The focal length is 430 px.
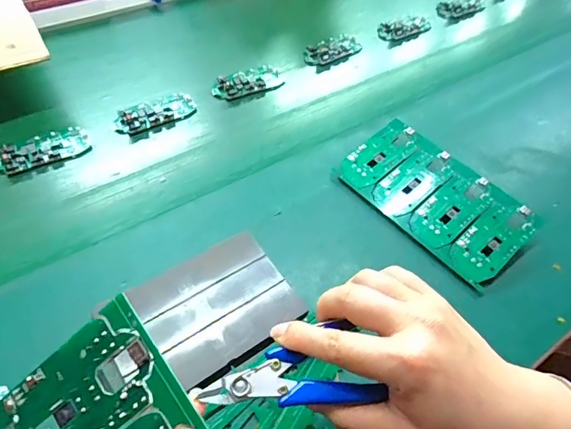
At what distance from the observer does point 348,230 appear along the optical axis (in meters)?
0.428

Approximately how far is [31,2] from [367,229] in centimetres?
59.5

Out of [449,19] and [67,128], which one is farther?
[449,19]

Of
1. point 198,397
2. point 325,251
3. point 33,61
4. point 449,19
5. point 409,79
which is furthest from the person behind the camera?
point 449,19

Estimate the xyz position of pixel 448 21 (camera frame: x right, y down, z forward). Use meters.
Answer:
(0.270, -0.320, 0.716)

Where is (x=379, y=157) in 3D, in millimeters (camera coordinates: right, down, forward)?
(104, -63, 474)

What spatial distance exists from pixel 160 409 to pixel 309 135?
390 mm

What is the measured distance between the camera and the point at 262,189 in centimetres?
45.2

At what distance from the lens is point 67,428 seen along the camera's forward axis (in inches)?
7.65

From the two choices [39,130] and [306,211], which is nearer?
[306,211]

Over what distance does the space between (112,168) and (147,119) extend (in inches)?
3.01

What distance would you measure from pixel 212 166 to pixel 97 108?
0.562ft

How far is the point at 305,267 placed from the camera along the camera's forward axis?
1.322 feet

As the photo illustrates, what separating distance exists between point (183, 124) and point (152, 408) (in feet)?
1.280

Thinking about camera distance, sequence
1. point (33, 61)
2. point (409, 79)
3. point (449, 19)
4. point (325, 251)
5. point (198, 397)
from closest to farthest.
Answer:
point (198, 397) → point (325, 251) → point (33, 61) → point (409, 79) → point (449, 19)

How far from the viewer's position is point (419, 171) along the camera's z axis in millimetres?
461

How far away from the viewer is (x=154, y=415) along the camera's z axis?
0.601 feet

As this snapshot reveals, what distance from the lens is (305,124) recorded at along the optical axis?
1.729 ft

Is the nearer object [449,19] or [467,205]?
[467,205]

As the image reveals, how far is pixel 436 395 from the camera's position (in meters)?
0.213

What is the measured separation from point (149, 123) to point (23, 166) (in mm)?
139

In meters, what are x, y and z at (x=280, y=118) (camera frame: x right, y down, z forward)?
(-0.006, -0.118, 0.531)

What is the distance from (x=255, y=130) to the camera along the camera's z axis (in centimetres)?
52.0
